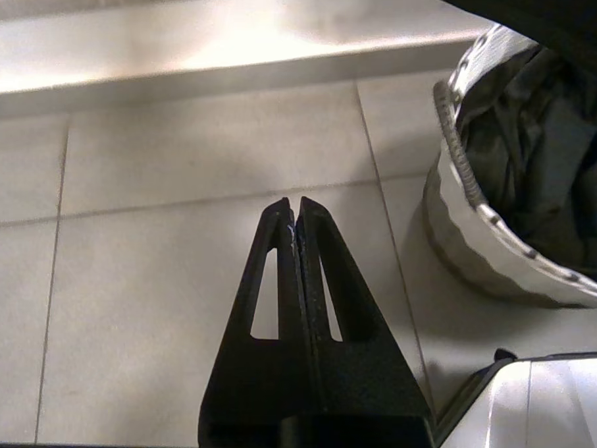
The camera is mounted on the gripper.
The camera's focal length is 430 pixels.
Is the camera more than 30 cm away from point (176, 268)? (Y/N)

Y

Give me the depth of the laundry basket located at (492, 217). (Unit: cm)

42.4

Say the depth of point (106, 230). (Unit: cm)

73.7

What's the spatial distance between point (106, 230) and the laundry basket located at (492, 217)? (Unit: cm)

60.9

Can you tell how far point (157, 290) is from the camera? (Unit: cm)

69.7

